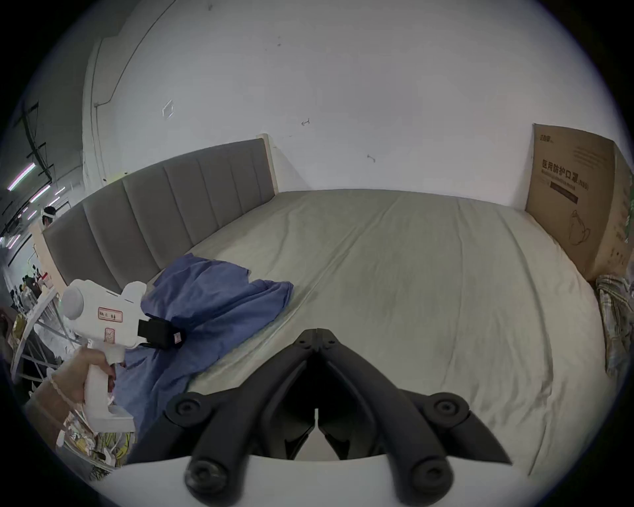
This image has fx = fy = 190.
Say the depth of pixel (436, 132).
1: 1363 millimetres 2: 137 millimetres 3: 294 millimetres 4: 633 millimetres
4
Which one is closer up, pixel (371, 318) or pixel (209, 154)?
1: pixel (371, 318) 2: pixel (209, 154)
1
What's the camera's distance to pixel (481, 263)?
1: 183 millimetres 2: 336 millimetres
2
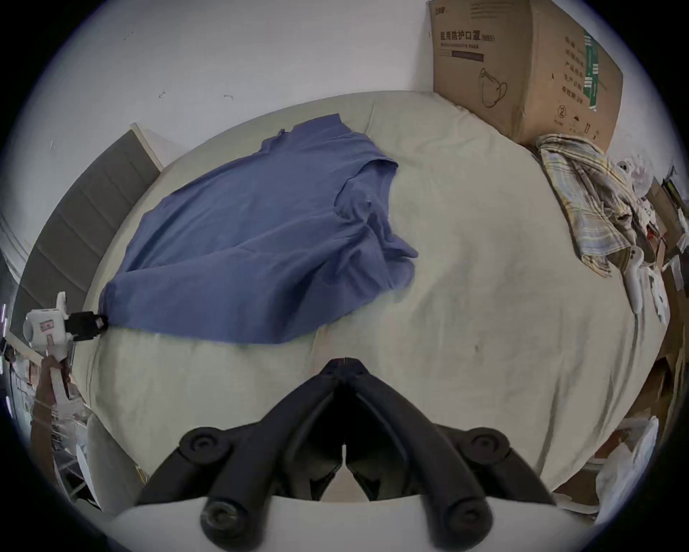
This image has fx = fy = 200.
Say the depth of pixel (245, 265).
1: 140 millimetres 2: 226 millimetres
2
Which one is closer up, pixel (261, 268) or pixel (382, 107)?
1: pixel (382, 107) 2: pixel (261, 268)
2
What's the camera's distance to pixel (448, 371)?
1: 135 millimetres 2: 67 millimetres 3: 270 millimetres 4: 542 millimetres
1
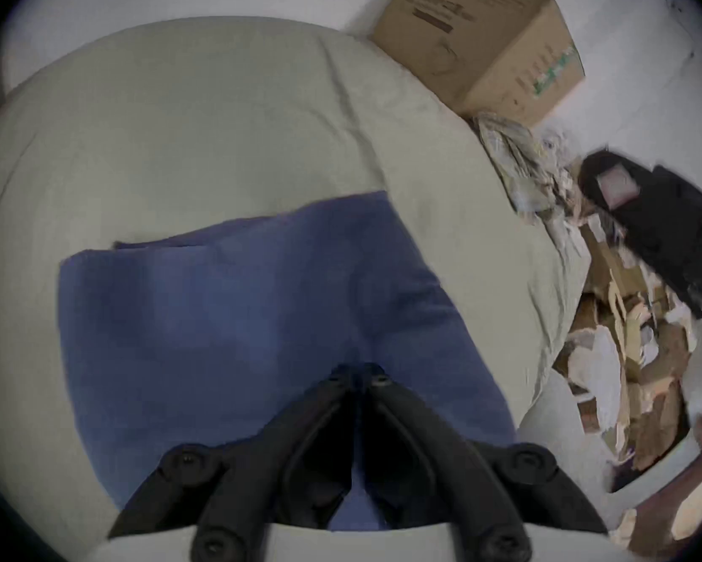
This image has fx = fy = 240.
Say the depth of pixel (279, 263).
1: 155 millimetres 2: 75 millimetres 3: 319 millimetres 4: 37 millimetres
1
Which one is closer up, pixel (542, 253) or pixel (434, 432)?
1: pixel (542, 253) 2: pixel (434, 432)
2
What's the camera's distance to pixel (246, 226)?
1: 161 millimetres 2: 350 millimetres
1
